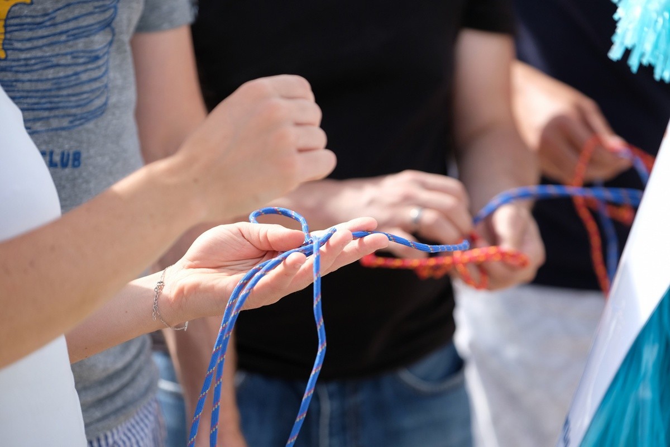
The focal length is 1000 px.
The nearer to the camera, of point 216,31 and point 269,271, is point 269,271.
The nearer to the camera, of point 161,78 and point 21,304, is point 21,304.
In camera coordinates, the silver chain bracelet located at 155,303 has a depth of 96 cm.
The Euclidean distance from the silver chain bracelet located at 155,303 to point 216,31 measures 56 cm.
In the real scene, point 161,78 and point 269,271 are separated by 43 cm, point to point.
